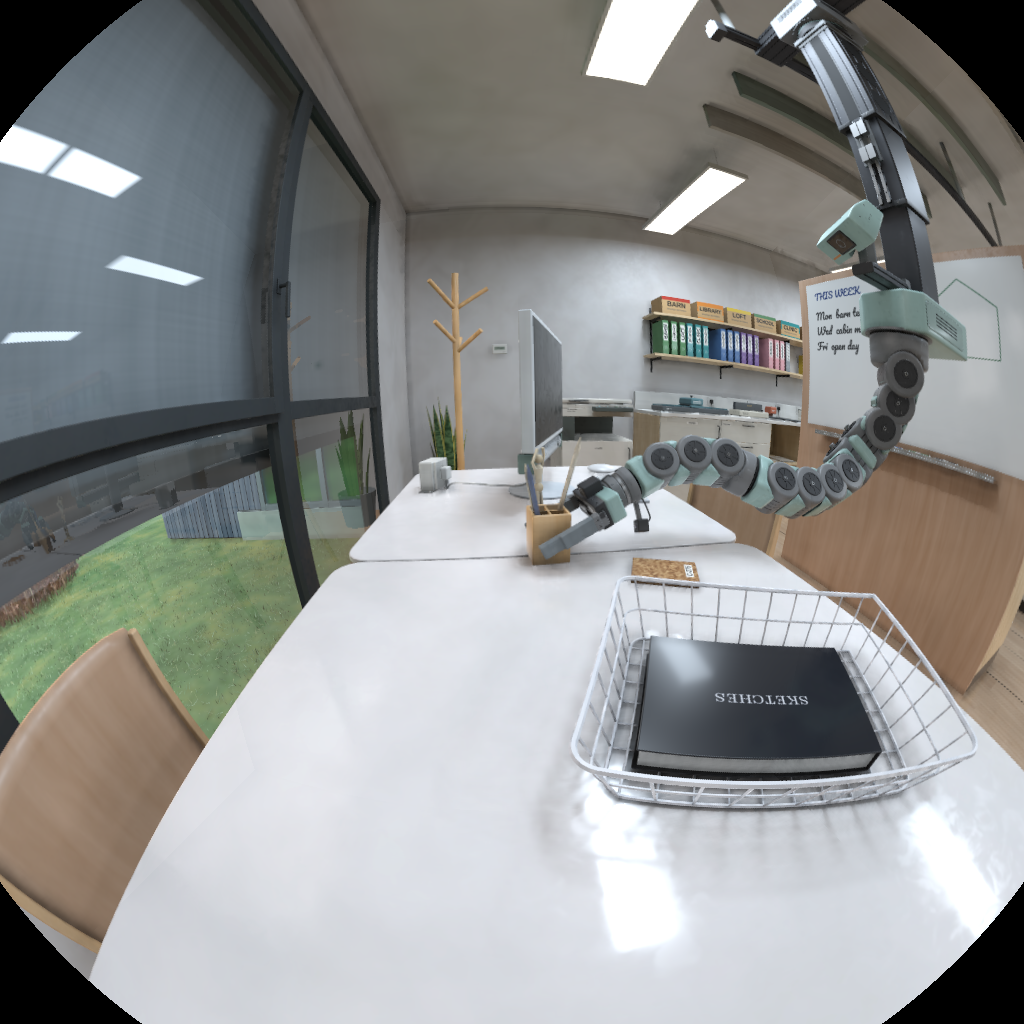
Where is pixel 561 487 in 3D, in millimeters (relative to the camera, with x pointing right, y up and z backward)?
(145, 72, -1106)

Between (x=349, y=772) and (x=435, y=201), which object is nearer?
(x=349, y=772)

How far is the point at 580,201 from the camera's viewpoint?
2.610 m

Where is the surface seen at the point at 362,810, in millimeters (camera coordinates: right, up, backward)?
(-115, -229, -213)

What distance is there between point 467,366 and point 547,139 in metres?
2.055

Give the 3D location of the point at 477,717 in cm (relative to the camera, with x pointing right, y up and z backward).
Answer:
(-3.2, -19.3, -32.1)

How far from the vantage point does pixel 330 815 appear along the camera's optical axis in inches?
8.00

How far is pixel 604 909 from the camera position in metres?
0.139

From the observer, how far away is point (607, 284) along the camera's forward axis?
119.22 inches

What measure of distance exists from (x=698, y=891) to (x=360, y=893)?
0.725ft

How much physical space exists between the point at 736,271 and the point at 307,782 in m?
4.656

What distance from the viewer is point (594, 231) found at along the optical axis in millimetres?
2855

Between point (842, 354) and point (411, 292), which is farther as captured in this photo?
point (411, 292)

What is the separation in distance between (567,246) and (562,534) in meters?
3.418

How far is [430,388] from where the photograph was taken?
3.255m

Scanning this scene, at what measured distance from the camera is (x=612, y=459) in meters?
2.807

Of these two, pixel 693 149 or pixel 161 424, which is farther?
pixel 693 149

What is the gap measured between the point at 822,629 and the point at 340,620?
669 mm

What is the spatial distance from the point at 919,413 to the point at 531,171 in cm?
302.5

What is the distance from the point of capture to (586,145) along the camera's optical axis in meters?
1.726

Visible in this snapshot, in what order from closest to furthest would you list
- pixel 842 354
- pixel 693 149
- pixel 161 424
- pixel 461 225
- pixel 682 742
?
pixel 682 742 → pixel 161 424 → pixel 842 354 → pixel 693 149 → pixel 461 225

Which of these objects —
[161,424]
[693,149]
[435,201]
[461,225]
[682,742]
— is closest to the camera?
[682,742]

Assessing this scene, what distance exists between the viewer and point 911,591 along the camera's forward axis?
1.091 metres
